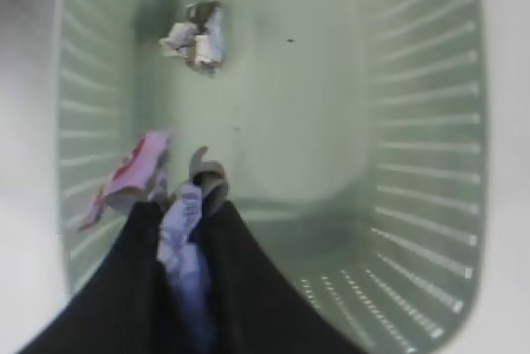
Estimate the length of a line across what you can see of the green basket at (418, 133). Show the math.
True size: about 15.7 cm
Opposite edges: (58, 102), (485, 102)
Size in pixels = 485 - 58 = 427 px
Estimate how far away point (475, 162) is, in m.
0.215
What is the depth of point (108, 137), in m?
0.279
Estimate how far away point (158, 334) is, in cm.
9.5
